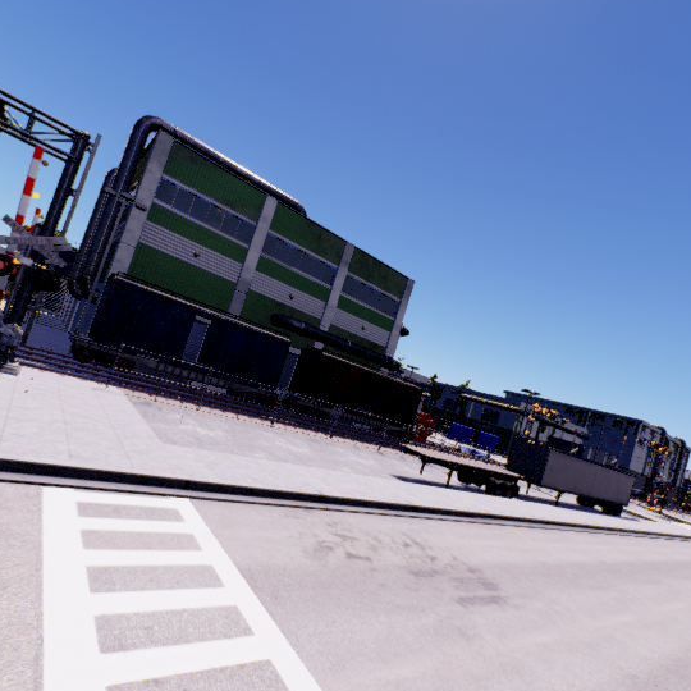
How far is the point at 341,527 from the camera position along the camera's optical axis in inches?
407

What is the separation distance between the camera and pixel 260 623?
5477 mm

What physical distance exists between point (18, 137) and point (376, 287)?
28.1m

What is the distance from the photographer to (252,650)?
4920 millimetres

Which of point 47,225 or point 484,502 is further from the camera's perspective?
point 484,502

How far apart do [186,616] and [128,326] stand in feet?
62.3

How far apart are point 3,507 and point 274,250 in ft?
89.1

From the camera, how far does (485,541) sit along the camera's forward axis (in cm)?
1365

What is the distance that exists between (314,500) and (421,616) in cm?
484

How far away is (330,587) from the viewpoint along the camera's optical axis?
7122 millimetres

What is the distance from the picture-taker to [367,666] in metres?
5.41

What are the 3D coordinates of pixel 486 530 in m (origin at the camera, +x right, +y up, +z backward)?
(5.14, -6.80, -15.32)

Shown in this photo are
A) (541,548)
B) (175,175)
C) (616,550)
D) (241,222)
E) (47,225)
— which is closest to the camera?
(47,225)

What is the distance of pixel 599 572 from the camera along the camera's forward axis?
1465 cm

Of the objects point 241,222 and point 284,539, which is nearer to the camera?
point 284,539

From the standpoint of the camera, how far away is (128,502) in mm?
7691

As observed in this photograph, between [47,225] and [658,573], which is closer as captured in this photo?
[47,225]

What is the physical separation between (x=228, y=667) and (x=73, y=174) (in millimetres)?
16566

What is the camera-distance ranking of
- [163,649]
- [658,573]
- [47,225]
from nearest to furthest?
1. [163,649]
2. [47,225]
3. [658,573]

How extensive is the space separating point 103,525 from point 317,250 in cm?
2919

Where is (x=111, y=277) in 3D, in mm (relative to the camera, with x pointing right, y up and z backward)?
(-12742, 3726, -21539)

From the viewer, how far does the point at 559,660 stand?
7382 millimetres

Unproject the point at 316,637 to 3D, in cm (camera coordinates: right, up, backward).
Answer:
(-41, -406, -561)
